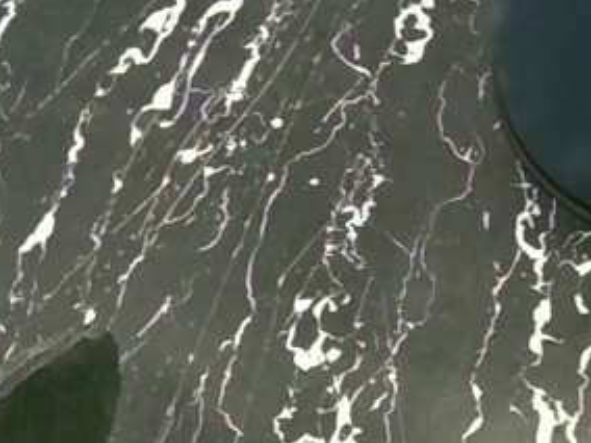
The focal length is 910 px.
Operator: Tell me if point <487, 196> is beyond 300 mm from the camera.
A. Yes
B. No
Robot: A. Yes
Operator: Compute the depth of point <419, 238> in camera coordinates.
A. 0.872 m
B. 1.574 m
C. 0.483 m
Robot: C. 0.483 m
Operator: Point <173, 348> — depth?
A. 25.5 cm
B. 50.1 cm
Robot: B. 50.1 cm
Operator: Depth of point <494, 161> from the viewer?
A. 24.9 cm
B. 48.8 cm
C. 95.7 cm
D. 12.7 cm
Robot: B. 48.8 cm
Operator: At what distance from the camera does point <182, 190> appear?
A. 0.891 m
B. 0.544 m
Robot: B. 0.544 m
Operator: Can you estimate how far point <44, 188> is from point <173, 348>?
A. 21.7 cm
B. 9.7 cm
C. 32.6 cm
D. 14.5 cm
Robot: D. 14.5 cm
